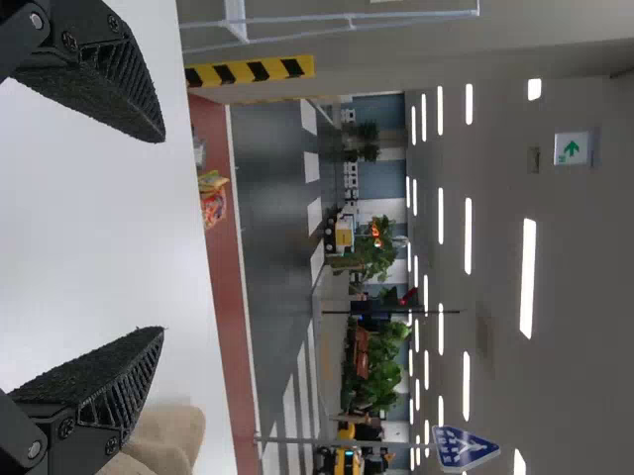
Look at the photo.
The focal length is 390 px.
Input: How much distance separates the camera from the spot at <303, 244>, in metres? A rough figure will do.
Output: 6.18 m
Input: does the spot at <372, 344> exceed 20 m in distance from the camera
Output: no
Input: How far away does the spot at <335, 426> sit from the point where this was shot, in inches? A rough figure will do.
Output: 327 in
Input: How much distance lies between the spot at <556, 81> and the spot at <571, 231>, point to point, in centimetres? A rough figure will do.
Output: 131 cm
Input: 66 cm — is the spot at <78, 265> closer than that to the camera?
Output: yes
